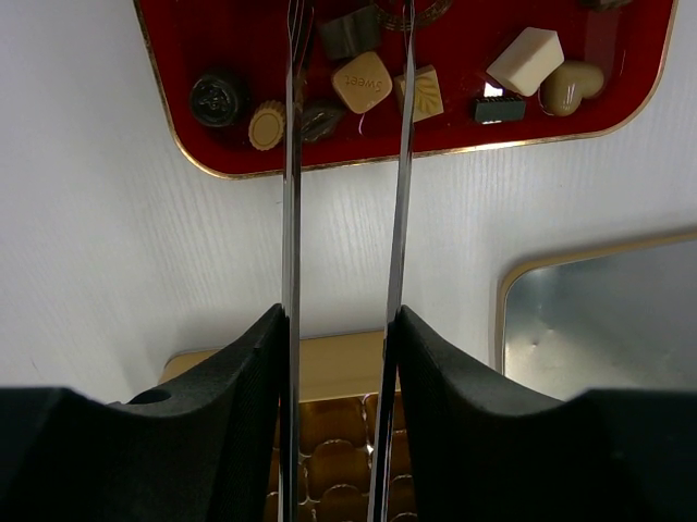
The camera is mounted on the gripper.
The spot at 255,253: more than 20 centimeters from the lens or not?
Yep
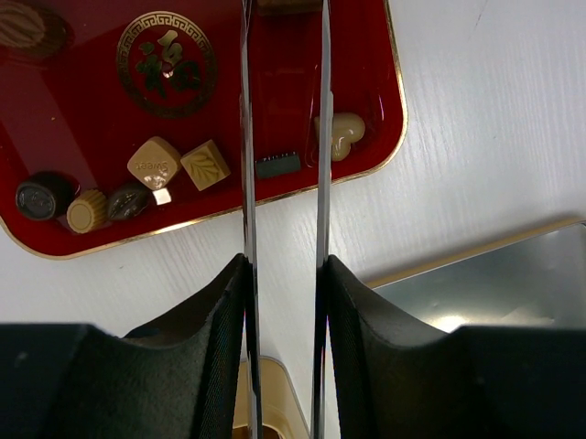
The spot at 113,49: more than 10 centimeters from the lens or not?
Yep
